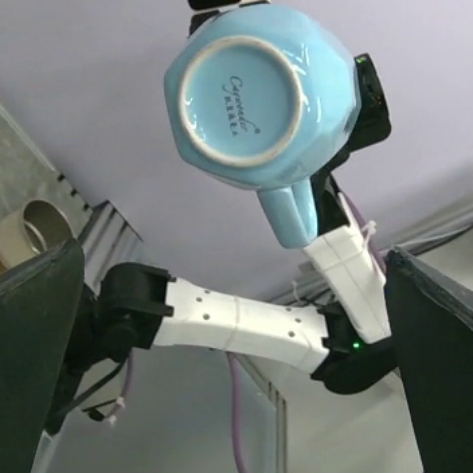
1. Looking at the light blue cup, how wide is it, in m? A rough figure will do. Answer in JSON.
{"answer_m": 0.07}
